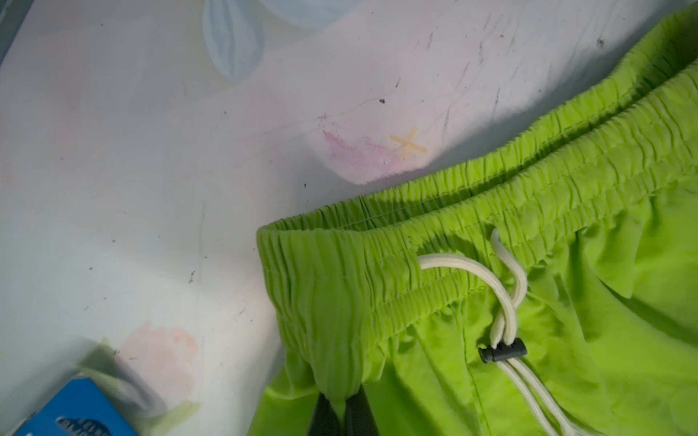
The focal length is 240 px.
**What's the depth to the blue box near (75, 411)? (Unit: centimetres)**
about 10.6 centimetres

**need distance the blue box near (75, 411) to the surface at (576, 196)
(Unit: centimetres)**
about 27.2 centimetres

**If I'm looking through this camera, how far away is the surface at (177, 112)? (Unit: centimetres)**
about 12.0 centimetres

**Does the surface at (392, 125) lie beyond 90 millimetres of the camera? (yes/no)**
yes

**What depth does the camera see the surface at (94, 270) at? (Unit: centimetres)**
about 11.8 centimetres

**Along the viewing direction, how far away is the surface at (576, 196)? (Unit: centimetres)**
about 14.2 centimetres

